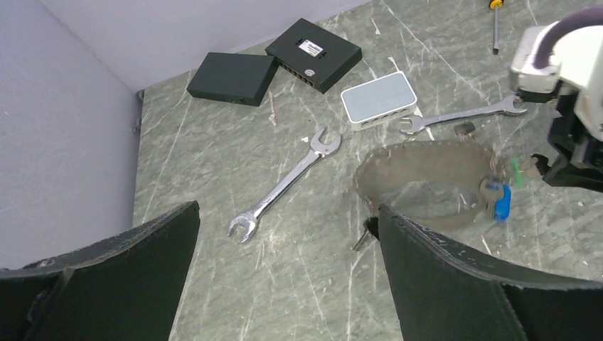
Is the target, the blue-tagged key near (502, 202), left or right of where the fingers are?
It's right for the blue-tagged key near (502, 202).
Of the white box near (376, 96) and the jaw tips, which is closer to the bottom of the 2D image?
The jaw tips are closer to the bottom edge than the white box near (376, 96).
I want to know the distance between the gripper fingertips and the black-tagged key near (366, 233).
About 279 mm from the black-tagged key near (366, 233).
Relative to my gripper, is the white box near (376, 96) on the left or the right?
The answer is right.
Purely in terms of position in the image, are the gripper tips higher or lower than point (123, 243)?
In the image, the gripper tips appear higher than point (123, 243).
